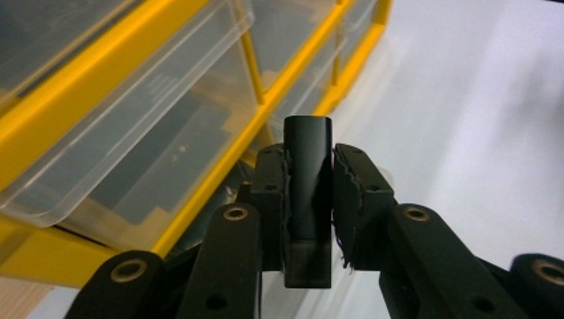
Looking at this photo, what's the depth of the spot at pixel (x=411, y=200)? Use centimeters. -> Close to 27.4 cm.
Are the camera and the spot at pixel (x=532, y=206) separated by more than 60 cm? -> No.
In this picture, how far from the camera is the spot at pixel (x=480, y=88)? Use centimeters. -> About 33.1 cm.
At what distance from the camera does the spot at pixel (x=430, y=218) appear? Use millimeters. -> It's 69 mm away.
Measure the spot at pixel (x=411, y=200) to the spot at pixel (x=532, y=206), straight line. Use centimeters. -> It comes to 10.6 cm.
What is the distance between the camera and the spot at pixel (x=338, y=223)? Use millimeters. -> Around 87 mm.
